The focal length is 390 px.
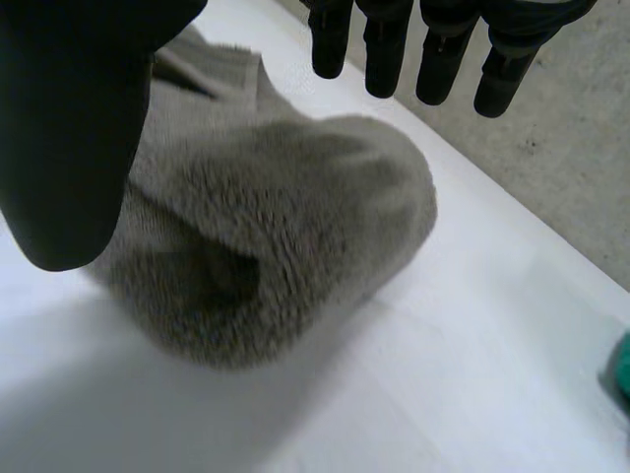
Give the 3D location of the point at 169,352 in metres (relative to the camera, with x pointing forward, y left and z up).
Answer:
(0.140, 0.051, -0.043)

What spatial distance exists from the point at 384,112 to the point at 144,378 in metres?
0.521

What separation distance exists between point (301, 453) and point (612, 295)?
21.23 inches

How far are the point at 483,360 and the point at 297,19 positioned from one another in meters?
0.752

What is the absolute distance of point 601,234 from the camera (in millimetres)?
564

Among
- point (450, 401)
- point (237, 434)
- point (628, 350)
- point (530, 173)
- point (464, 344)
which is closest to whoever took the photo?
point (237, 434)

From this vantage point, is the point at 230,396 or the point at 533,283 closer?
the point at 230,396

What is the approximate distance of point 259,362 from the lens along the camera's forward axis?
15.1cm

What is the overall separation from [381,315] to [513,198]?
498 millimetres

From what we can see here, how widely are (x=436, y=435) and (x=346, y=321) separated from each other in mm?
64

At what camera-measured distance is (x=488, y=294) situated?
0.985 feet

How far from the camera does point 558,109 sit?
22.12 inches

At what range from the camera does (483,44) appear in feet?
1.963

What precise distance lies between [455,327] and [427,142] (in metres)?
0.401

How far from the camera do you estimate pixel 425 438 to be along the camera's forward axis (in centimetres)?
16.7

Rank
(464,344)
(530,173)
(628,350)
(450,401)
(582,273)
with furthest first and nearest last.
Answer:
(530,173)
(582,273)
(628,350)
(464,344)
(450,401)

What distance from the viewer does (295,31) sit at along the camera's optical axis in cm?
68.7

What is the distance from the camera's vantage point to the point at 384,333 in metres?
0.203

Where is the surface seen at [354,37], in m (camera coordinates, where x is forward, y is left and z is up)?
(0.713, -0.080, 0.361)

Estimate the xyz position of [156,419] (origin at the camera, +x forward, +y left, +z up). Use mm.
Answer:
(121, 49, -59)

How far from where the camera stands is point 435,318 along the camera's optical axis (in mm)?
238

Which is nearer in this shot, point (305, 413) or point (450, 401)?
point (305, 413)
